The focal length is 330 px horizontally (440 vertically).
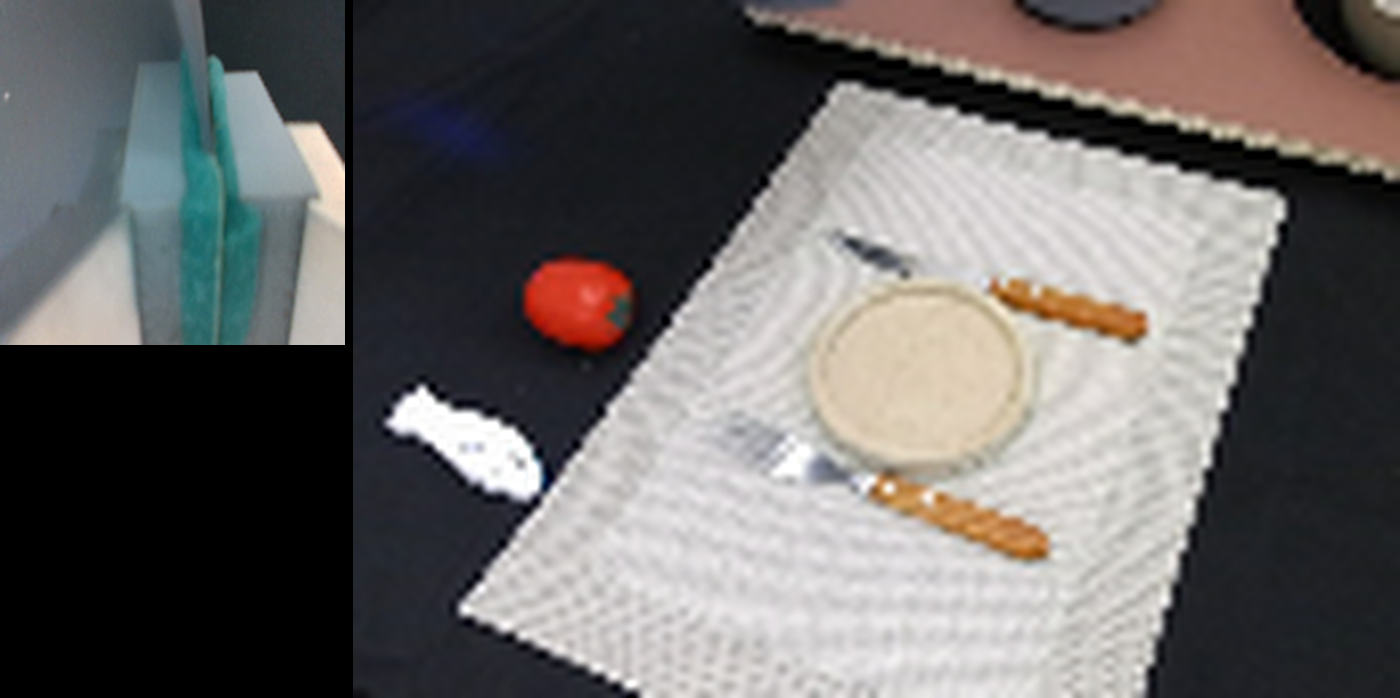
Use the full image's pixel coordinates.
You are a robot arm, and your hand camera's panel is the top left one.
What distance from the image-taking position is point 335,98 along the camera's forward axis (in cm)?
20.4

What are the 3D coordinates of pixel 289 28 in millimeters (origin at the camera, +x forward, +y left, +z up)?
(193, -69, 64)

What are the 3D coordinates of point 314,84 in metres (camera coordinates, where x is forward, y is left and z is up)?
(0.202, -0.087, 0.041)

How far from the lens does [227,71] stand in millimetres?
200

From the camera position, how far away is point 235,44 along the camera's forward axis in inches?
7.72

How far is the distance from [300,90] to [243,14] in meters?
0.05

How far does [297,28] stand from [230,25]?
39 mm

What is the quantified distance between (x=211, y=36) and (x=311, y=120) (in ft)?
0.24

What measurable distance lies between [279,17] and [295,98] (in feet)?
0.12

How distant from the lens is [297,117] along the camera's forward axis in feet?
0.68

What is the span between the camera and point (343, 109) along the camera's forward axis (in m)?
0.21

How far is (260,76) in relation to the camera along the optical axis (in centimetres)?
20.1

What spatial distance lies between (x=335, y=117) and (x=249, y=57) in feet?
0.20

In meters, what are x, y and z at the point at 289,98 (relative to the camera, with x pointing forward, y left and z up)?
(0.204, -0.073, 0.036)

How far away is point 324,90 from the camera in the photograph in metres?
0.20

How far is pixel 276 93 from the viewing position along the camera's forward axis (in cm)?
20.4

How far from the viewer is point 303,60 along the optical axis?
0.650 feet
